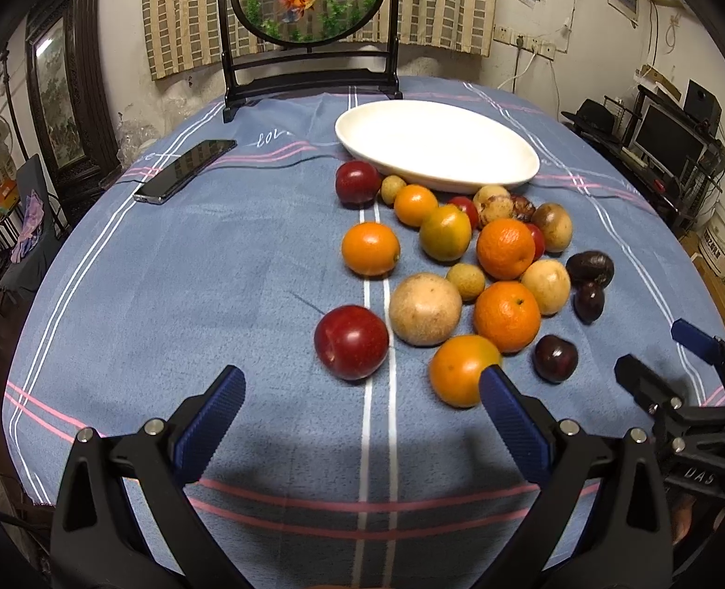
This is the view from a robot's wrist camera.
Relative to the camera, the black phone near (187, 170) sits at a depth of twenty-nine centimetres.
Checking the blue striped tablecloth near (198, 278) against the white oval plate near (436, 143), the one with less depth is the blue striped tablecloth.
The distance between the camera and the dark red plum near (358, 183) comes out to twenty-three centimetres.
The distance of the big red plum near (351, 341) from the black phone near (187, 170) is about thirty-three centimetres.
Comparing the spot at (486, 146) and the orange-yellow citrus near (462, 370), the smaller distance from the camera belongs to the orange-yellow citrus near (462, 370).
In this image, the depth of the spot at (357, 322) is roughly fourteen centimetres.
